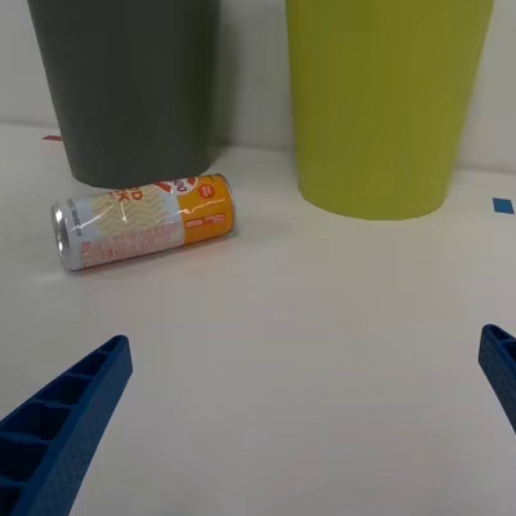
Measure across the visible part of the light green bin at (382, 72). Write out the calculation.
Physical size ≈ 16.5 cm
Edge pixels: (292, 85), (472, 85)
Apparent size = 472 - 292 = 180 px
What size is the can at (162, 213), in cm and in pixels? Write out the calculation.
Physical size ≈ 13.5 cm
Edge pixels: (55, 238), (233, 198)
Apparent size = √((233 - 55)² + (238 - 198)²) = 182 px
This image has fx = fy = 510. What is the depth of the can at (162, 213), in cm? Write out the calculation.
Depth = focal length · physical size / apparent size = 510 · 13.5 / 182 = 37.8 cm
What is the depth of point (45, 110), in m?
0.71
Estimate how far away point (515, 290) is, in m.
0.38
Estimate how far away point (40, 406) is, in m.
0.12
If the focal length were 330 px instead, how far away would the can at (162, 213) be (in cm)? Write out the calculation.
Depth = focal length · physical size / apparent size = 330 · 13.5 / 182 = 24.5 cm
